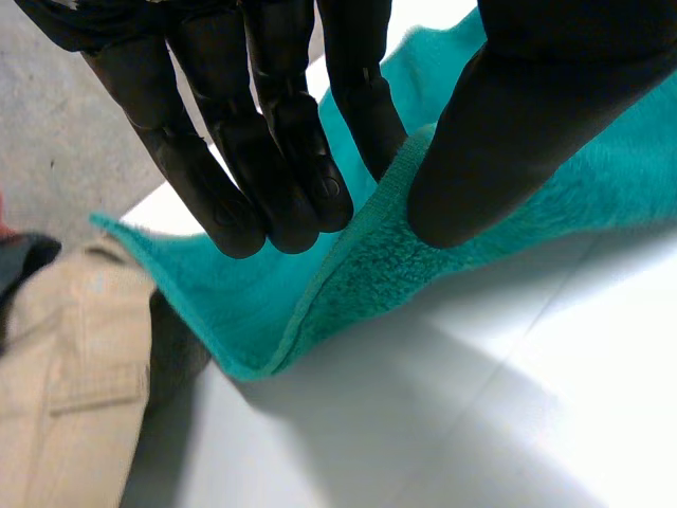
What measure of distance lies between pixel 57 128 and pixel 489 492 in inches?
22.89

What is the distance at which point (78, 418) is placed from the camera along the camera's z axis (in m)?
0.171

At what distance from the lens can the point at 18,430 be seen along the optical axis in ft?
0.627

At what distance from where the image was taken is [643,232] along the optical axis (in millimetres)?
169

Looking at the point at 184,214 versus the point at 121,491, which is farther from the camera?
the point at 184,214

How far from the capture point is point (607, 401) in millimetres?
138

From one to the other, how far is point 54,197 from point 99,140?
91mm

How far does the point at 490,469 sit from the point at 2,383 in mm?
229

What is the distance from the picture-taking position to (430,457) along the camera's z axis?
153mm

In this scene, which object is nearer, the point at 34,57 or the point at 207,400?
the point at 207,400

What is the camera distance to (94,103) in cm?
51.1

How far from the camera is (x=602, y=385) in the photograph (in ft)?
0.465

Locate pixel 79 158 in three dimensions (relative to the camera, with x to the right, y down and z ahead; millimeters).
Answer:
(-328, -125, 519)

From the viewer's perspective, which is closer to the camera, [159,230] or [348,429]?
[348,429]

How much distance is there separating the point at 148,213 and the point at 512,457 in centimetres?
50.2

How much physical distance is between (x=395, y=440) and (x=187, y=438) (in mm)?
112

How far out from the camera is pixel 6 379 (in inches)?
8.14

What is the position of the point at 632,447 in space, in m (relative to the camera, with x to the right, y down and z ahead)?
(0.091, 0.059, 0.128)

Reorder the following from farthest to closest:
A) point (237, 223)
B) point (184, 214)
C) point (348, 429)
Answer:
point (184, 214)
point (348, 429)
point (237, 223)

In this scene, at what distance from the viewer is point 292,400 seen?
200 mm

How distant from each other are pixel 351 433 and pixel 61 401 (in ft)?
0.415

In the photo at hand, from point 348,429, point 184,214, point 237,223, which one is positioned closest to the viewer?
point 237,223

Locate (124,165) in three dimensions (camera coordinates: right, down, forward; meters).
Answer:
(-0.287, -0.123, 0.551)
